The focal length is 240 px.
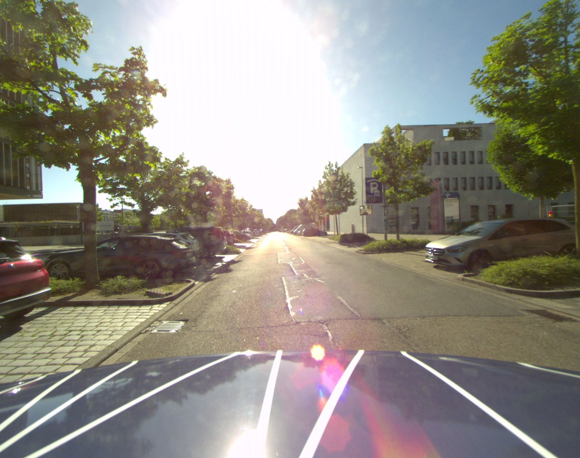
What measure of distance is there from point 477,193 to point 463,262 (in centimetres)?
4504

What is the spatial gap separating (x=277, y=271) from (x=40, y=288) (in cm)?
651

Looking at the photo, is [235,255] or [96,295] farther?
[235,255]

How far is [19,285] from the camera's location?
3.80 m

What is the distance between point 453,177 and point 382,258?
40.2 m

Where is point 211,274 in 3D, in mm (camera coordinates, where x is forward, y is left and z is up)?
(9255, 3121, -1764)

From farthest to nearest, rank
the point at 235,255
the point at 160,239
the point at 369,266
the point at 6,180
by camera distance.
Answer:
the point at 6,180
the point at 235,255
the point at 369,266
the point at 160,239

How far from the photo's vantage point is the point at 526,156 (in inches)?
431

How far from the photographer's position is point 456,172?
42870mm

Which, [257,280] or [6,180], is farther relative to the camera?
[6,180]

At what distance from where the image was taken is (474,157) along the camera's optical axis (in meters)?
43.3

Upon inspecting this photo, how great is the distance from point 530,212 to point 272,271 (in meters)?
54.6

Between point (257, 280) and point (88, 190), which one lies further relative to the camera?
point (257, 280)

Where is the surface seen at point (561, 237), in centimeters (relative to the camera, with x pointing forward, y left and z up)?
(783, -832, -26)

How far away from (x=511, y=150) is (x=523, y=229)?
663 centimetres

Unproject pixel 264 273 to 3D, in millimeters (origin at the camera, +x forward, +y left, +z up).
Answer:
(9063, 1003, -1670)

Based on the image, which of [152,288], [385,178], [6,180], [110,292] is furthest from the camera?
[6,180]

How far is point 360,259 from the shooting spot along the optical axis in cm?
1184

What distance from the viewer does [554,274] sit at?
5.69 m

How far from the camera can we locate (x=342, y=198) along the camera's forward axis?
2601cm

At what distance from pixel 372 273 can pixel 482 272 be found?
3.12 m

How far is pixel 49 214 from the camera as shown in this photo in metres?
50.2

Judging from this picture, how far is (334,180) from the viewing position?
2724 cm
